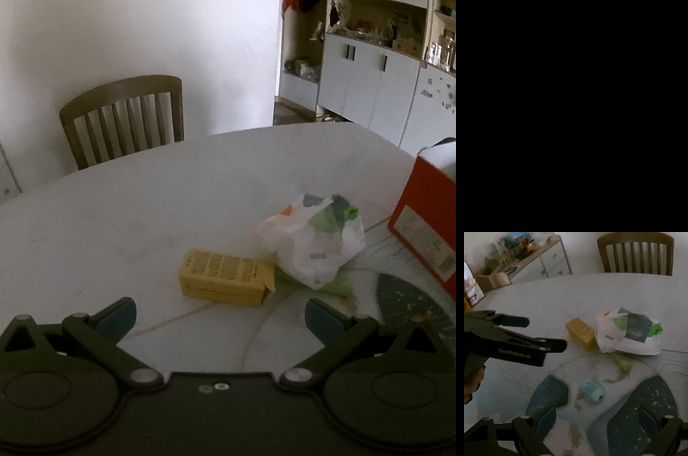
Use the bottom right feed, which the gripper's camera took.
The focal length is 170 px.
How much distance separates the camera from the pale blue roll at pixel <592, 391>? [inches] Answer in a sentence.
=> From the viewpoint of this photo, the pale blue roll at pixel <592, 391> is 10.2 in away.
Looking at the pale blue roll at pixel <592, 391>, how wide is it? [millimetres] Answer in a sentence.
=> For the pale blue roll at pixel <592, 391>, the width is 34 mm.
